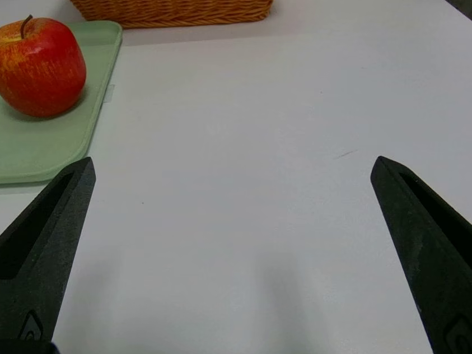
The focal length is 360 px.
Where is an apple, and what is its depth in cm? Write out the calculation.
Pixel: (32, 56)
Endpoints: (16, 22), (57, 115)
Size in pixels = √((57 - 16)² + (115 - 22)²) = 102 px
True size ≈ 8.2 cm
Distance = focal length × true size / size in pixels = 360 × 8.2 / 102 = 28.9 cm
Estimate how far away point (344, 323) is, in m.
0.185
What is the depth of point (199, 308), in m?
0.196
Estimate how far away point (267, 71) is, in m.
0.358
